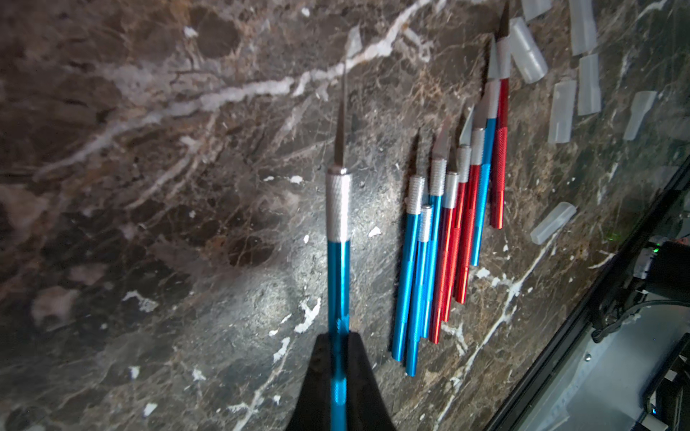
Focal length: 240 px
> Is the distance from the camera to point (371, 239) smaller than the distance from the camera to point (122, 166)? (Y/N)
N
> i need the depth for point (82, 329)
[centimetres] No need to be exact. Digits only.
10
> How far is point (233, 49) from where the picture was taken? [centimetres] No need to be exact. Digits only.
10
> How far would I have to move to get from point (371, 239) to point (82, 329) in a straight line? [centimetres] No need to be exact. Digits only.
13
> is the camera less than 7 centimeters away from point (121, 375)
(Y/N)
N
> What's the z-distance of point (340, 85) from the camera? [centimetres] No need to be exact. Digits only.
12
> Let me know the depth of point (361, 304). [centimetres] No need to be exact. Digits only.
15
